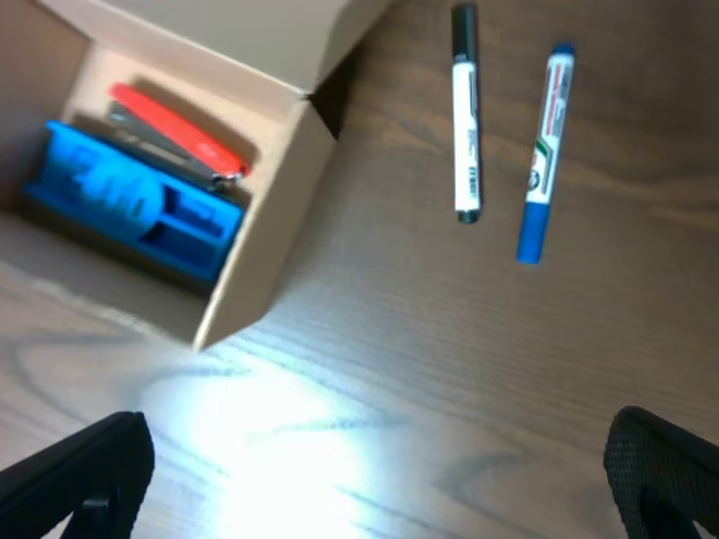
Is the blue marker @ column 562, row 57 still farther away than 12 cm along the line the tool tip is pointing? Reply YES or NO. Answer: YES.
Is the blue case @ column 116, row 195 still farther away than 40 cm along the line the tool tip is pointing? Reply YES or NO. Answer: NO.
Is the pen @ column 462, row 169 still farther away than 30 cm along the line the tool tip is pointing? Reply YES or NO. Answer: NO.
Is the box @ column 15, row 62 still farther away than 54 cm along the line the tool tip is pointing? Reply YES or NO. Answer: NO.
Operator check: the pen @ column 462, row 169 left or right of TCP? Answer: right
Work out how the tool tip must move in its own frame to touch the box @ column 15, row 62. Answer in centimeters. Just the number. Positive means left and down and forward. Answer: (21, -6, 24)
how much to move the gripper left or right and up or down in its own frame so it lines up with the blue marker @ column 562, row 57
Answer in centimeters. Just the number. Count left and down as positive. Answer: (-12, -7)
